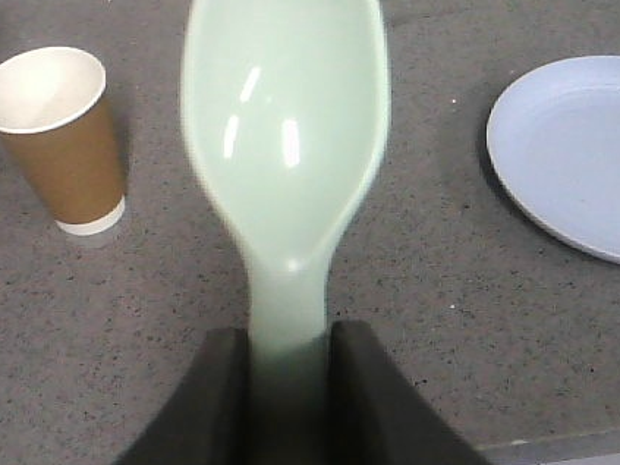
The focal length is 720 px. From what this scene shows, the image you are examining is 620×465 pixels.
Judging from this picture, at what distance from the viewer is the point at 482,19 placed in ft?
2.408

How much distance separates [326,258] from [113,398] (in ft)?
1.314

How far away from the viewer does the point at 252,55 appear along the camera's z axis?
0.143 metres

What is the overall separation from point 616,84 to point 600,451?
32.5 centimetres

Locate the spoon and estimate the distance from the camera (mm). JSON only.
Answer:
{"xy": [286, 106], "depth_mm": 140}

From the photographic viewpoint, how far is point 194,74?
13.6 cm

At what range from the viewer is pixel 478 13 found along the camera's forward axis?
0.740 metres

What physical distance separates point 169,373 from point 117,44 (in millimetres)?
383

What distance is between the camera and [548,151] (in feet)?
1.984

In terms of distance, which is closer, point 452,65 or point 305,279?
point 305,279

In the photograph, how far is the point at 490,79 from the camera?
676 millimetres

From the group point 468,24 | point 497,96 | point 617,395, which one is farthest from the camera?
point 468,24

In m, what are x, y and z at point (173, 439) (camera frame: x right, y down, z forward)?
(-0.016, 0.023, 0.084)

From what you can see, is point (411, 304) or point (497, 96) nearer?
point (411, 304)

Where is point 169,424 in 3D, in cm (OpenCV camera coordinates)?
(-1.7, 2.3, 8.7)

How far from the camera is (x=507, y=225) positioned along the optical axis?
1.870 ft

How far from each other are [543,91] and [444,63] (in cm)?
10.2

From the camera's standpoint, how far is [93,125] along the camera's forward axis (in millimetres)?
497
